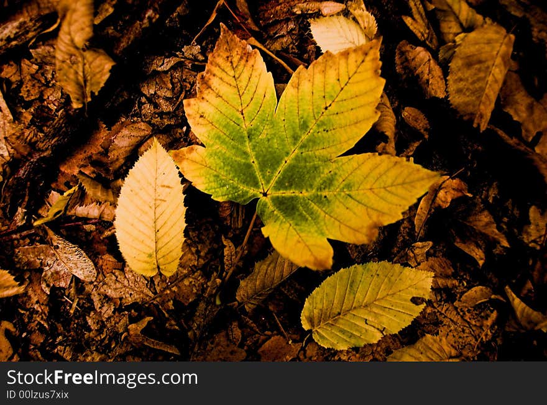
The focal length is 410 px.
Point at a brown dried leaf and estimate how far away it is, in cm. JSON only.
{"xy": [483, 69], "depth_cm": 23.0}
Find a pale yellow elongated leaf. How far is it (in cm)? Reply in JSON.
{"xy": [151, 214], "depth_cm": 22.2}
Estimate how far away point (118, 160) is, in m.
0.247
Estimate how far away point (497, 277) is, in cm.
25.2
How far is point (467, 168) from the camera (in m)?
0.249
